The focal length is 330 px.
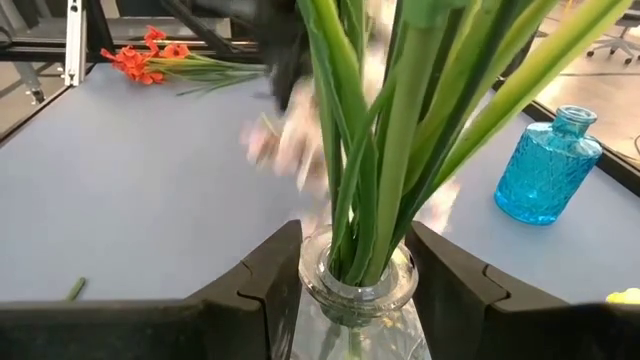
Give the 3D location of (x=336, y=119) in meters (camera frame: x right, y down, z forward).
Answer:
(0.002, -0.014, 0.074)

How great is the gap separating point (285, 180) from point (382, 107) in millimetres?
305

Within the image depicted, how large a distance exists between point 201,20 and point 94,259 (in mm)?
498

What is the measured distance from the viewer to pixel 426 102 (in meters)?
0.063

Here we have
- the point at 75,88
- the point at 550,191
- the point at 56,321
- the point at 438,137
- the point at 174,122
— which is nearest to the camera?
the point at 56,321

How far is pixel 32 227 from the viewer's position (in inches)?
11.36

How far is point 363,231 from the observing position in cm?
8.2

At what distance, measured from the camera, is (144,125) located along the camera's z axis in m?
0.440

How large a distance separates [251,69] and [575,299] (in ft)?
1.904

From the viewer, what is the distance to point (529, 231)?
325mm

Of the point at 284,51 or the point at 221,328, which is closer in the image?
the point at 221,328

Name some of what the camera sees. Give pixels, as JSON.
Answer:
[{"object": "glass vase", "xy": [358, 299]}]

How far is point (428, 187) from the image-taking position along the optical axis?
0.076 meters

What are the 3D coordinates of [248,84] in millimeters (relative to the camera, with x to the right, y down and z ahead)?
(-137, -171, 573)

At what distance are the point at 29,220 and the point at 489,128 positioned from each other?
38.3cm

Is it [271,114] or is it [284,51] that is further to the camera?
[271,114]

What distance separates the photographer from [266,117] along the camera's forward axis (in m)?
0.482

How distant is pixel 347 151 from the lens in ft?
0.248
